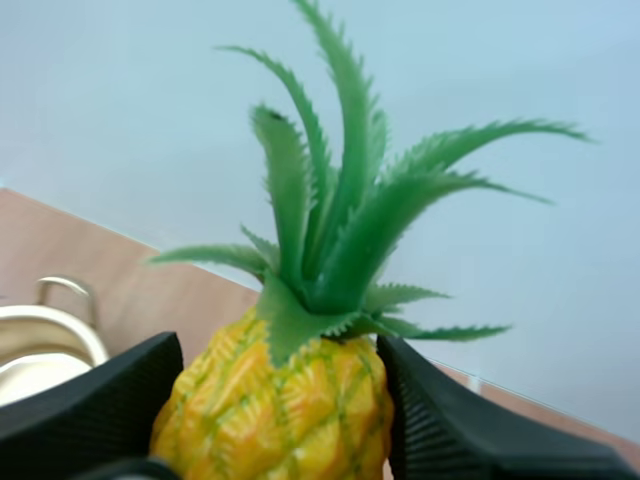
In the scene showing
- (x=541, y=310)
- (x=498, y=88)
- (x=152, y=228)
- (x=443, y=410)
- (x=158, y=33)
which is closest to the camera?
(x=443, y=410)

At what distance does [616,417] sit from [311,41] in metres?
0.46

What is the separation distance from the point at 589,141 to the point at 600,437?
39.2 cm

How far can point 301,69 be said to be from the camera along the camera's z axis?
0.692 feet

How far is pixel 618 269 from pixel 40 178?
54.2 cm

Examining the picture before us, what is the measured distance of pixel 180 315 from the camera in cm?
42.4

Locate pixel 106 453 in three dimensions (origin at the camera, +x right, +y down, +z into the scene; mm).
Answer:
(-47, 45, 83)

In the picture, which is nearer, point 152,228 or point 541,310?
point 541,310

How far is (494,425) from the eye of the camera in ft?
0.21

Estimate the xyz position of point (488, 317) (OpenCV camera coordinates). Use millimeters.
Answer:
(145, 64, 336)

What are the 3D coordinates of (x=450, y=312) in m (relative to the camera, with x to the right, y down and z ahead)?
(0.116, 0.062, 0.352)

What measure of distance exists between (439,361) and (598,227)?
25.9 cm

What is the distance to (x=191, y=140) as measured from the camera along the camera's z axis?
11.41 inches

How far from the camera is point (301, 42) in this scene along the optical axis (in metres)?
0.20

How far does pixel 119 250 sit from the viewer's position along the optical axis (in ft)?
1.49

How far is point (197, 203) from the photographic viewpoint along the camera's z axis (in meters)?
0.36

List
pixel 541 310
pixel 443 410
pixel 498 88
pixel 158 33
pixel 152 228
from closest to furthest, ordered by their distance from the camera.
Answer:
pixel 443 410 → pixel 498 88 → pixel 158 33 → pixel 541 310 → pixel 152 228

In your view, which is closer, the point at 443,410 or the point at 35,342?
the point at 443,410

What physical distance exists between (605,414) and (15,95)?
632mm

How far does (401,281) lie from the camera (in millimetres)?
341

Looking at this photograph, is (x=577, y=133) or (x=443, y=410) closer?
(x=443, y=410)

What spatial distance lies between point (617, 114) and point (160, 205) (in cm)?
36.2

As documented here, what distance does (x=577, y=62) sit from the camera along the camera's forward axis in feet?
0.53
